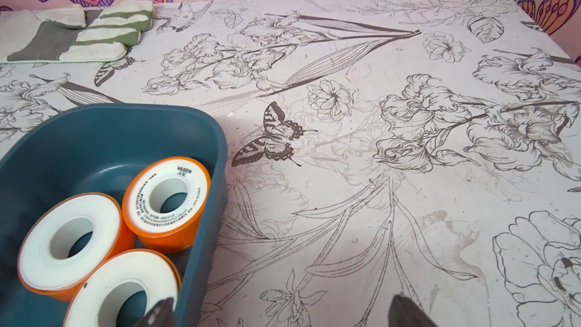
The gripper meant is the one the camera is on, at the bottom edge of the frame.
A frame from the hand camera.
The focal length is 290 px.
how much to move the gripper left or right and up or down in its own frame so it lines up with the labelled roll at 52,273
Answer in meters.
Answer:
left 0.156 meters, down 0.066 meters
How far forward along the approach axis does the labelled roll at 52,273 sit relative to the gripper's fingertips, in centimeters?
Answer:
about 7.5 centimeters
